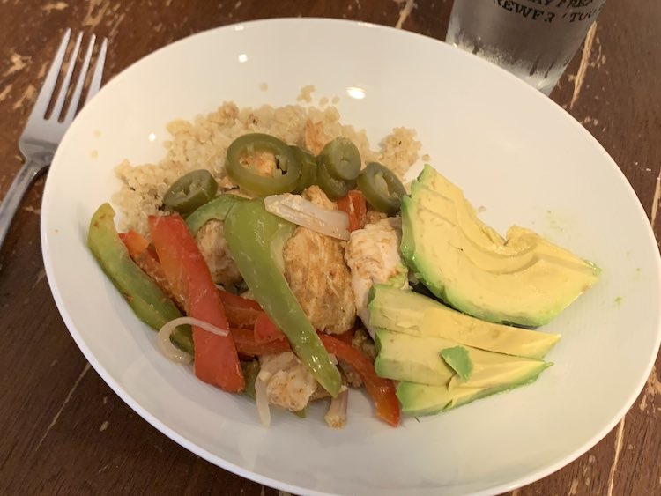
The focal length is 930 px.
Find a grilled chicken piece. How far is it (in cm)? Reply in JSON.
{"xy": [320, 274], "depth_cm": 37.8}
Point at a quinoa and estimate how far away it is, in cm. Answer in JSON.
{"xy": [215, 144], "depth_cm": 42.5}
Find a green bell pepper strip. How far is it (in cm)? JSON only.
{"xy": [272, 285], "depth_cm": 36.1}
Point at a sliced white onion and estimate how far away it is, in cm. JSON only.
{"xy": [308, 215], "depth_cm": 38.8}
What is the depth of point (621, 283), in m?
0.390
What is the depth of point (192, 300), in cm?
36.8
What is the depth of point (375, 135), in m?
0.455
